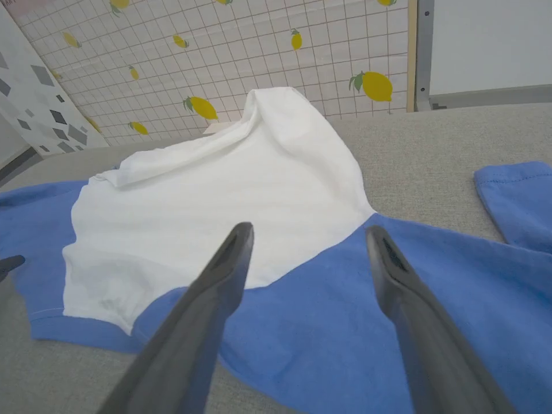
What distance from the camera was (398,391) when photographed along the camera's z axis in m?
0.14

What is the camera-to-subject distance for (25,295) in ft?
0.95

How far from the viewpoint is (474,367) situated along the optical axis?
53 millimetres

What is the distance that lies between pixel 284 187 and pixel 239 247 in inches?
7.70

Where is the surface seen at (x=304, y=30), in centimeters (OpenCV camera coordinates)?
(7.7, -47.8, 75.5)

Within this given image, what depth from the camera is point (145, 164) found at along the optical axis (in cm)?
35.0

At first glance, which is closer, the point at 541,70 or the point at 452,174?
the point at 452,174

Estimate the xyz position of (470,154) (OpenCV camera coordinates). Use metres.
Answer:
(0.186, -0.051, 0.256)

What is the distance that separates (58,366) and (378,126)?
38.9cm

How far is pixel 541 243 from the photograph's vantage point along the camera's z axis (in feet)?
0.55

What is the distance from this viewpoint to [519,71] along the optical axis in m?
0.80

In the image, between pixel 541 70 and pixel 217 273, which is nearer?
pixel 217 273

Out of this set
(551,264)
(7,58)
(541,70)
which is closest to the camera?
(551,264)

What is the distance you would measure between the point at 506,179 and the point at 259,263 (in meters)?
0.21

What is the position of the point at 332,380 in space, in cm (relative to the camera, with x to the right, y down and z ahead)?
(3.2, 9.8, 15.8)

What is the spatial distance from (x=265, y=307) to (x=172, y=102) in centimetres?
104.4

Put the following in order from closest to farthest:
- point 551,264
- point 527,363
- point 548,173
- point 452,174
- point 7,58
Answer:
point 527,363
point 551,264
point 548,173
point 452,174
point 7,58

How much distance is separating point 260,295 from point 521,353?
0.16 meters

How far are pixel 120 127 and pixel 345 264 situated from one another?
1.31 m

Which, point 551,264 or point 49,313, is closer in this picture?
point 551,264

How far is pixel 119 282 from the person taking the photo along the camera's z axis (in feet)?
0.84

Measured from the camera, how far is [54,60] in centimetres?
108.4

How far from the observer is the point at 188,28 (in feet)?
2.79
